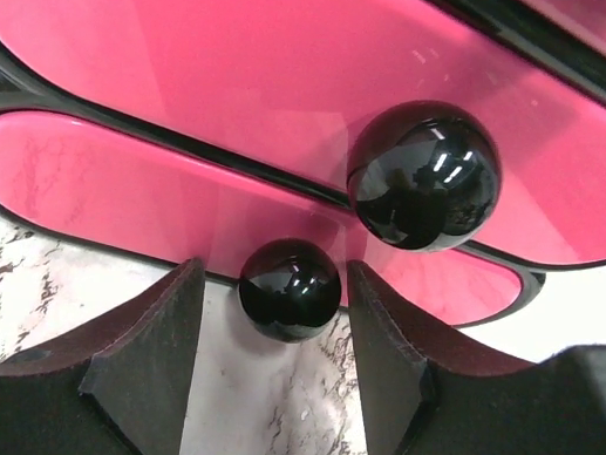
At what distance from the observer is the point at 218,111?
0.095 meters

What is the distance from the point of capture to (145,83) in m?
0.090

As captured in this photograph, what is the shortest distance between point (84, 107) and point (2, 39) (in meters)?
0.019

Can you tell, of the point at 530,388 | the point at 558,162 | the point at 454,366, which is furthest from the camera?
the point at 558,162

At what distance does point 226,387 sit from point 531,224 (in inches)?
4.02

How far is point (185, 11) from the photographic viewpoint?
0.077 meters

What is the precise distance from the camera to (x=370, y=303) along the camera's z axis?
0.351ft

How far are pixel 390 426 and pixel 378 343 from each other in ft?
0.054

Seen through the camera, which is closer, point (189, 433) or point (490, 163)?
point (490, 163)

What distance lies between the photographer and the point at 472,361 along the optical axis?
7.0 cm

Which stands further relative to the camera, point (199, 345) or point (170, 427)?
point (199, 345)

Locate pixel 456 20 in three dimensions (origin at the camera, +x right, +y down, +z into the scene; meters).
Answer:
(0.025, -0.034, 0.075)

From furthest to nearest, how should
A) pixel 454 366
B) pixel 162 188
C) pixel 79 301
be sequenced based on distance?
1. pixel 79 301
2. pixel 162 188
3. pixel 454 366

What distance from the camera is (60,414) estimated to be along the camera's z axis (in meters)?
0.061

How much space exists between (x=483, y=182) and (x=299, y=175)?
0.044m

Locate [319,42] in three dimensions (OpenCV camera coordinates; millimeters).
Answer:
(3, -32, 80)

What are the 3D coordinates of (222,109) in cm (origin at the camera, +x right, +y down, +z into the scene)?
(-1.7, -2.5, 9.5)

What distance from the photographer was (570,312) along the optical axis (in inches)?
10.56

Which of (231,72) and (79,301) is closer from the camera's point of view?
(231,72)

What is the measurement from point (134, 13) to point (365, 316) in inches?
3.23

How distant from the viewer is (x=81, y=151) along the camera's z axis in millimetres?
108

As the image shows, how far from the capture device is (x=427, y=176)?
0.081 meters

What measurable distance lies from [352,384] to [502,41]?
131 millimetres
